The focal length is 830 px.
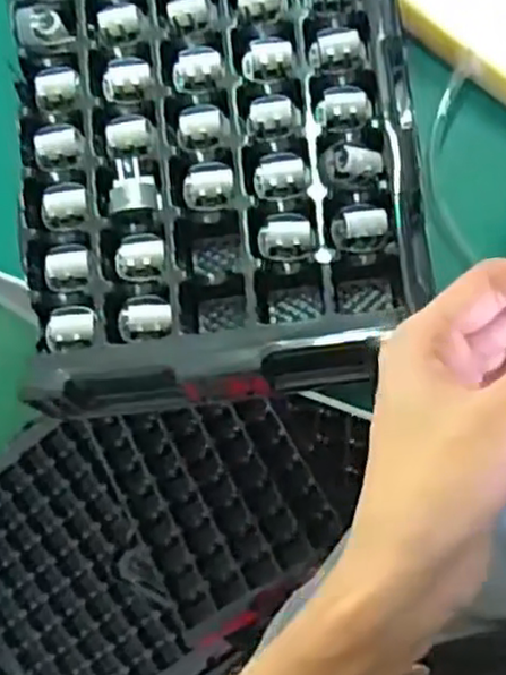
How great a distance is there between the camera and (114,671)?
1.034 m

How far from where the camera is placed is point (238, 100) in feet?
1.412

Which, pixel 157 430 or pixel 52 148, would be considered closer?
pixel 52 148

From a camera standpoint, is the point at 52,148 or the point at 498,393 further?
the point at 52,148

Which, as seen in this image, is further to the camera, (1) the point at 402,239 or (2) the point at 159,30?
(2) the point at 159,30

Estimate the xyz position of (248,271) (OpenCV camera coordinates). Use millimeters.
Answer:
(-2, -32, 404)

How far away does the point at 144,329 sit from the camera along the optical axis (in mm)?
409

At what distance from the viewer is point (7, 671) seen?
105.5 centimetres

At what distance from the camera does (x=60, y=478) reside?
105.2 centimetres

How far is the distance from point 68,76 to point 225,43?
0.276 ft

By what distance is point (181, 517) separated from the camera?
877 millimetres

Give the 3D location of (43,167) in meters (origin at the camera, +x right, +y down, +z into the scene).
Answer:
(-0.107, -0.087, 0.442)

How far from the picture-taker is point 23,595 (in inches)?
42.00

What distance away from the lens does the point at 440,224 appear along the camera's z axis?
452mm

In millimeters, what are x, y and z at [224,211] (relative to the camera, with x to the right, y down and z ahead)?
(-13, -63, 421)

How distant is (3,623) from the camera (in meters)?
1.069

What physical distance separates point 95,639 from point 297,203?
80.5cm

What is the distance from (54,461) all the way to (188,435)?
0.757ft

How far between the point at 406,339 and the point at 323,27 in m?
0.222

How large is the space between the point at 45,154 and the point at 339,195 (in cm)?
15.4

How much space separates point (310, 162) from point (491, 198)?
0.391 ft

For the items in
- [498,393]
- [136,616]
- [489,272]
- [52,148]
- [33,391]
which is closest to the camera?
[498,393]

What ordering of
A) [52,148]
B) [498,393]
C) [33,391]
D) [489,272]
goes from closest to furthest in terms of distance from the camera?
[498,393] < [489,272] < [33,391] < [52,148]
